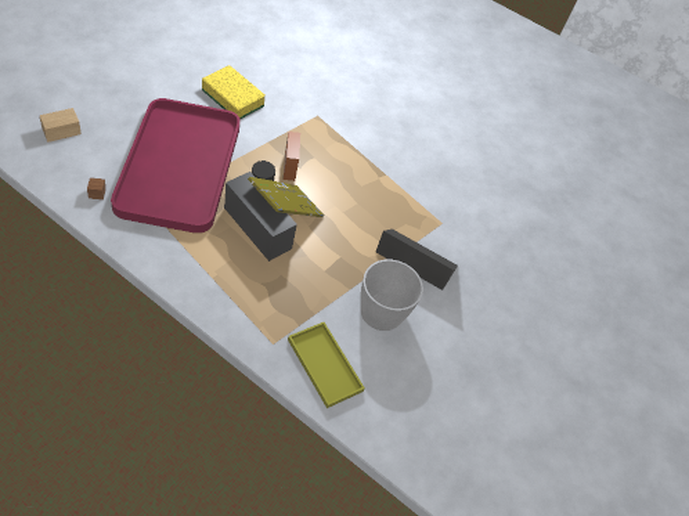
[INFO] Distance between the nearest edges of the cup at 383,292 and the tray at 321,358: 2.4 inches
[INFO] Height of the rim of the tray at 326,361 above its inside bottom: 0.4 inches
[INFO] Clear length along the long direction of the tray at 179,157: 10.7 inches
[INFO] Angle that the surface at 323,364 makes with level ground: 0 deg
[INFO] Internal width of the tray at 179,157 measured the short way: 6.4 inches
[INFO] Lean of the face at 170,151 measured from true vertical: 90 deg
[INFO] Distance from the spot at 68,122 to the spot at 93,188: 6.1 inches
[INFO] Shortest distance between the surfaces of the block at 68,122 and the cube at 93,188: 5.0 inches
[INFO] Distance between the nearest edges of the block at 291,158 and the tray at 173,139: 3.6 inches
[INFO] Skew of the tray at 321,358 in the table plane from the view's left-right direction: 60 deg
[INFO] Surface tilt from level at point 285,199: 38 deg
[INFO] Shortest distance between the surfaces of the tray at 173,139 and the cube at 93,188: 0.7 inches
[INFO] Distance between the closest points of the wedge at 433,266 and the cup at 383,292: 2.1 inches
